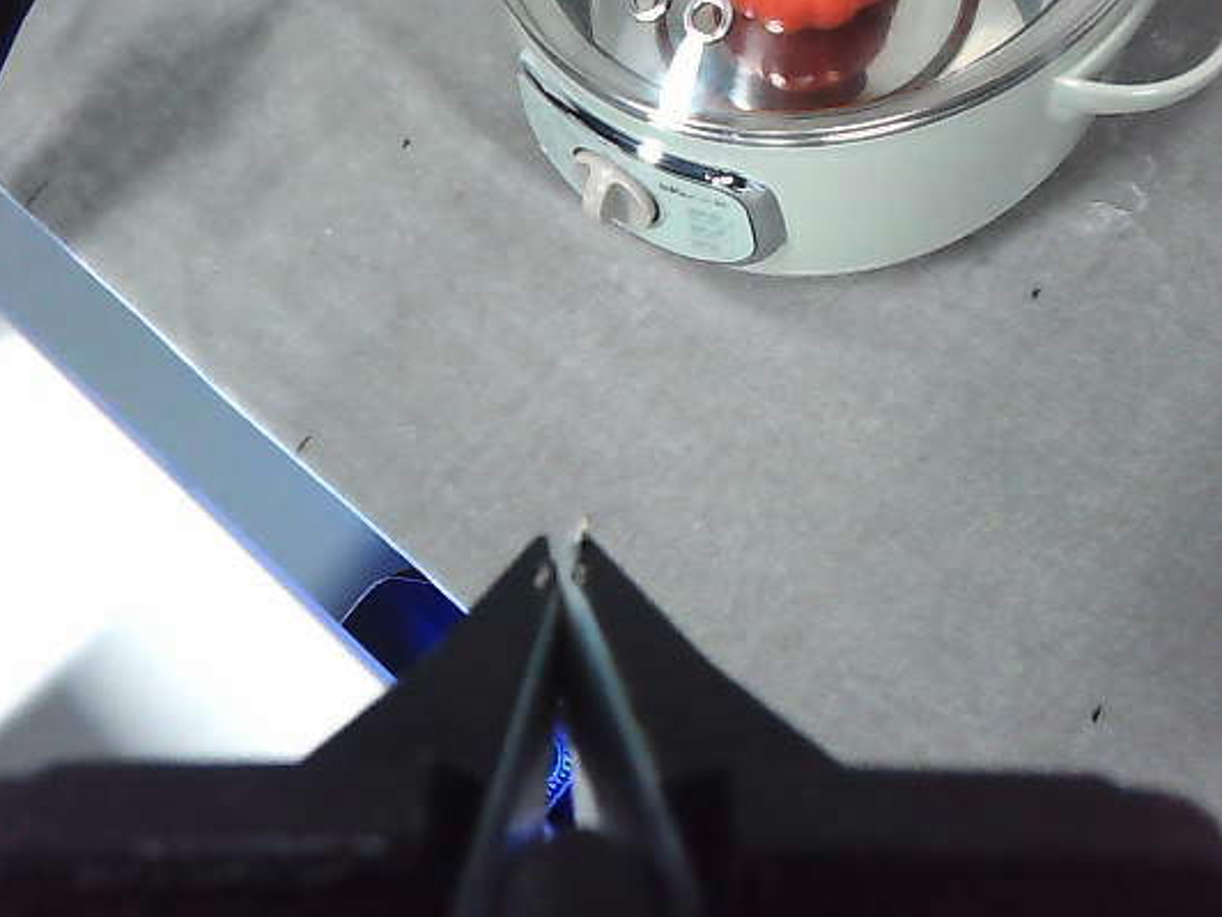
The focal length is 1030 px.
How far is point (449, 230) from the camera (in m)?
0.505
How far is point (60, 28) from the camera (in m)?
0.597
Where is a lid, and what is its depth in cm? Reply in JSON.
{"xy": [710, 26], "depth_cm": 35.3}
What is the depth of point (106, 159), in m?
0.562
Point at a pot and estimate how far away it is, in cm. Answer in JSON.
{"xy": [862, 145], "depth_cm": 33.2}
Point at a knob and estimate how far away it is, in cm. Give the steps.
Pixel: (614, 198)
Edges: (583, 176), (650, 225)
Size in pixels = √((650 − 583)² + (225 − 176)²) = 83 px
True size ≈ 3.2 cm
Distance from the camera = focal length × true size / size in pixels = 1030 × 3.2 / 83 = 39.7 cm
